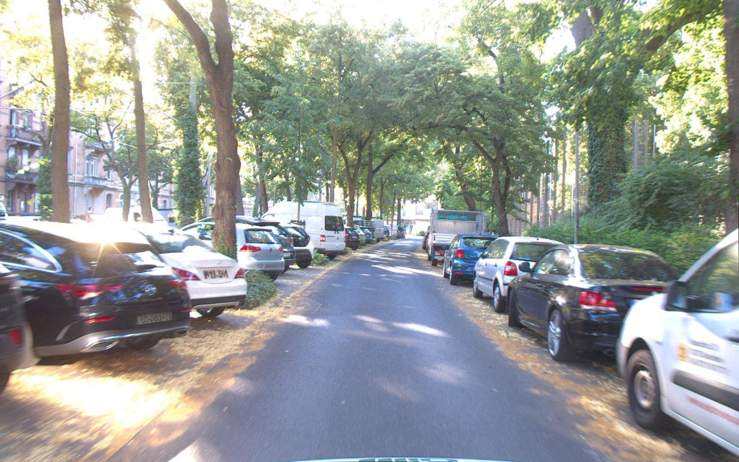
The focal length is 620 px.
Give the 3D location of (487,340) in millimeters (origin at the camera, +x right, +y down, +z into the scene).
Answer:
(1606, 1544, 8913)

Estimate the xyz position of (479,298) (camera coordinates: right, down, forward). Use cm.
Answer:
(246, 160, 1468)

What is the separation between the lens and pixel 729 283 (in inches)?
164

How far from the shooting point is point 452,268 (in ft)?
59.2

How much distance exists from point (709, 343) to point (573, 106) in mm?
9457

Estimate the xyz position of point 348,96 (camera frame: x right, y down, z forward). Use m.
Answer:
(-1.47, -6.79, 33.71)

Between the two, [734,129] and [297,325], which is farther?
[734,129]

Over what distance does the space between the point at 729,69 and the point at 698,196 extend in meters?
4.92

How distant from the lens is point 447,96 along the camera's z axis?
113ft

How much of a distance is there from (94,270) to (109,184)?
71.2 meters

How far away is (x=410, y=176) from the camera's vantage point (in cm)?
6726

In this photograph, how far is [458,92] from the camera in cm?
2970

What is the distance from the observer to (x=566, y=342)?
24.7ft

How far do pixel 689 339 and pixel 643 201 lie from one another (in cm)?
1248

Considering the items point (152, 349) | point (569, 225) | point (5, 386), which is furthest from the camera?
point (569, 225)

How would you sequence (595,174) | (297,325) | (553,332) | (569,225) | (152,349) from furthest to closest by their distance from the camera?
1. (595,174)
2. (569,225)
3. (297,325)
4. (553,332)
5. (152,349)

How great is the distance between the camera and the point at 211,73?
40.5ft

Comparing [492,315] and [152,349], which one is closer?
[152,349]

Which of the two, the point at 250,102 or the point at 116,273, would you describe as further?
the point at 250,102

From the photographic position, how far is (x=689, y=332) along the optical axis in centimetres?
454

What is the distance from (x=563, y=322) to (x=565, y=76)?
22.9ft

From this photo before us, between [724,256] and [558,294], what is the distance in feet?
12.0

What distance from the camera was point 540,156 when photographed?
3130 centimetres
